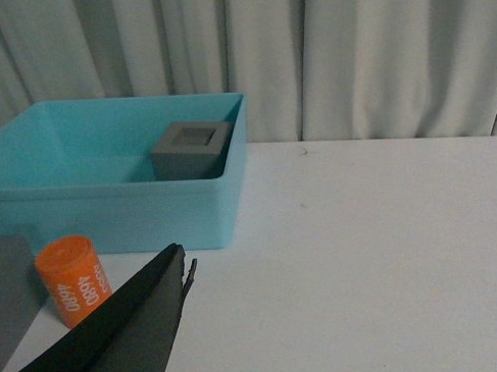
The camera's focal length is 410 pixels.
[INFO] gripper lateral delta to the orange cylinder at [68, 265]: 20.9 centimetres to the left
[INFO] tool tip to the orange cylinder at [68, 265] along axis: 17.8 centimetres
